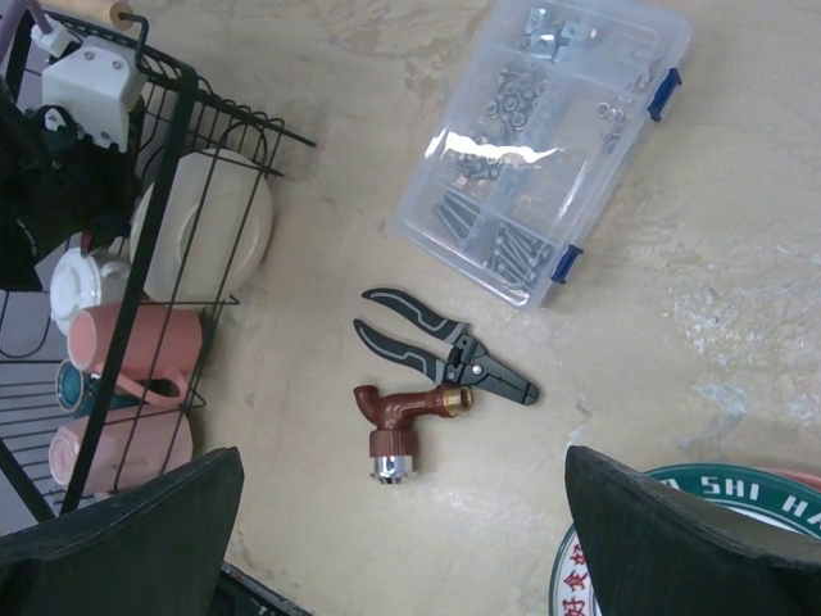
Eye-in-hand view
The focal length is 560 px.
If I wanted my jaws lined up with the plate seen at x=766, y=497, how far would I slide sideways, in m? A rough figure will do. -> right: 0.20 m
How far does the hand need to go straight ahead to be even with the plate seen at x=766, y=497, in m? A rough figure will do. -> 0.07 m
